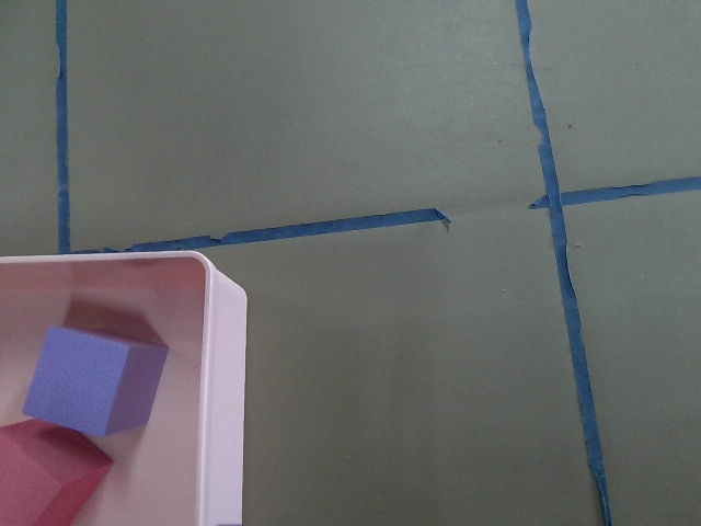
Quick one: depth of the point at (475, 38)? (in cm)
~41.7 cm
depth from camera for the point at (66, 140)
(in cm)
~43.8 cm
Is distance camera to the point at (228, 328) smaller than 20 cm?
no
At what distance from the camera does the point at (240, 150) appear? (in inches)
~16.6 in
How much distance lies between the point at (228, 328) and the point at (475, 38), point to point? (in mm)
~304 mm
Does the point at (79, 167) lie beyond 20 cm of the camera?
yes
